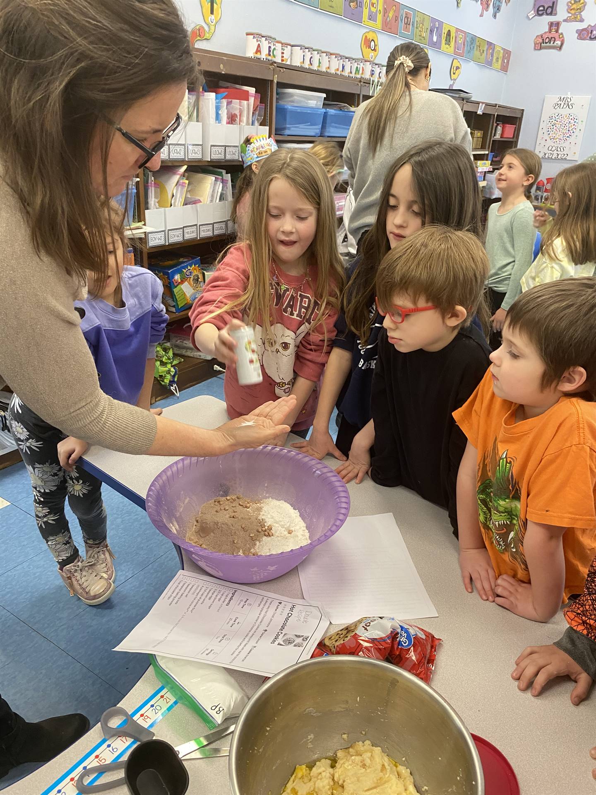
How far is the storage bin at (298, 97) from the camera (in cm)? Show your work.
Edges: (276, 95), (323, 101)
Real span ≈ 31.4 cm
Span in the image = √((323 - 276)² + (101 - 95)²) = 47 px
Focal length ≈ 540 px
Distance from the camera = focal length · real span / span in the image = 540 · 31.4 / 47 = 360.8 cm
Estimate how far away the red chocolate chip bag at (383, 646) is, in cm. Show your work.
Edges: (319, 641), (434, 666)
Real span ≈ 18.1 cm
Span in the image = √((434 - 319)² + (666 - 641)²) = 118 px
Distance from the camera = focal length · real span / span in the image = 540 · 18.1 / 118 = 82.8 cm
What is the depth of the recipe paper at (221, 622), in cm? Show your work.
Edges: (116, 649), (328, 620)
Real span ≈ 35.6 cm
Span in the image = √((328 - 116)² + (649 - 620)²) = 214 px
Distance from the camera = focal length · real span / span in the image = 540 · 35.6 / 214 = 89.8 cm
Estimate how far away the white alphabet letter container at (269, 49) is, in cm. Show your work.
Edges: (269, 36), (268, 60)
Real span ≈ 15.4 cm
Span in the image = √((269 - 268)² + (60 - 36)²) = 24 px
Distance from the camera = focal length · real span / span in the image = 540 · 15.4 / 24 = 346.5 cm
